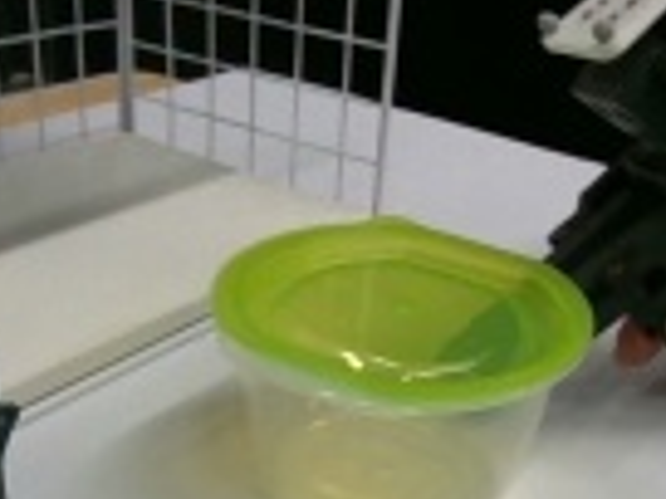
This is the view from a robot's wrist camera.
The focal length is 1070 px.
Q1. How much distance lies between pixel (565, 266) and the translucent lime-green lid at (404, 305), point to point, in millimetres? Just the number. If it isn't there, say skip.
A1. 61

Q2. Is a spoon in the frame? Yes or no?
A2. No.

